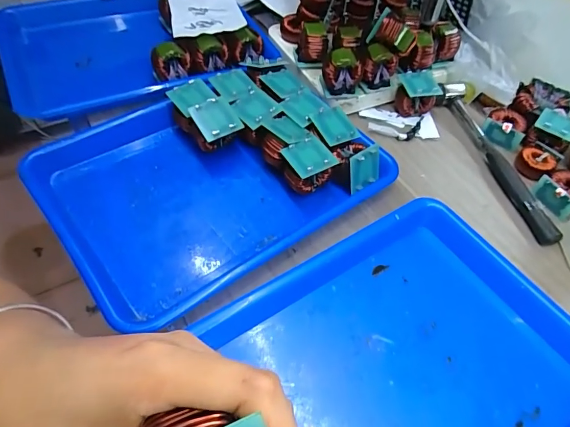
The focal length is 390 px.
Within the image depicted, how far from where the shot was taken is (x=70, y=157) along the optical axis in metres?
0.439

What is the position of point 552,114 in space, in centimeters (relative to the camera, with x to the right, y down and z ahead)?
(34.3, -12.6, 49.8)

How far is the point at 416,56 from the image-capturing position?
0.530 metres

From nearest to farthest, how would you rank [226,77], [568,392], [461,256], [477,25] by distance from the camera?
[568,392], [461,256], [226,77], [477,25]

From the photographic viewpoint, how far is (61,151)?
0.433 m

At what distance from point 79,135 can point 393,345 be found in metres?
0.387

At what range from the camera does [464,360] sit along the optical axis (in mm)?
333

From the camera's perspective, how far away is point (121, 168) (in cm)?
45.5

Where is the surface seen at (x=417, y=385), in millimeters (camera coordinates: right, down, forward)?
(111, 145, 319)

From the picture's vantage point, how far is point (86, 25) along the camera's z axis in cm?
63.7

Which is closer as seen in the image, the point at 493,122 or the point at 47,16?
the point at 493,122

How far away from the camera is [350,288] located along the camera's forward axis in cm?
37.3

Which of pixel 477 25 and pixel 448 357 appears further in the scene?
pixel 477 25

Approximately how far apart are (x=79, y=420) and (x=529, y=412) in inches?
13.25

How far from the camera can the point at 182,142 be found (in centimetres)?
48.3

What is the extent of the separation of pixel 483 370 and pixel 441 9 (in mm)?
545

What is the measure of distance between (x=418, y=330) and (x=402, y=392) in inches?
2.33

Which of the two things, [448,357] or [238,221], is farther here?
[238,221]

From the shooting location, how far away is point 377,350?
33.6 centimetres

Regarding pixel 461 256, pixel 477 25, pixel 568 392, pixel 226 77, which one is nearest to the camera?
pixel 568 392

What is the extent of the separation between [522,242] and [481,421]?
216 millimetres

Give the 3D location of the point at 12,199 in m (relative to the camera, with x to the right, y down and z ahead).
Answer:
(-1.013, -0.046, 1.529)

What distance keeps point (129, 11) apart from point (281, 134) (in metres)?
0.407
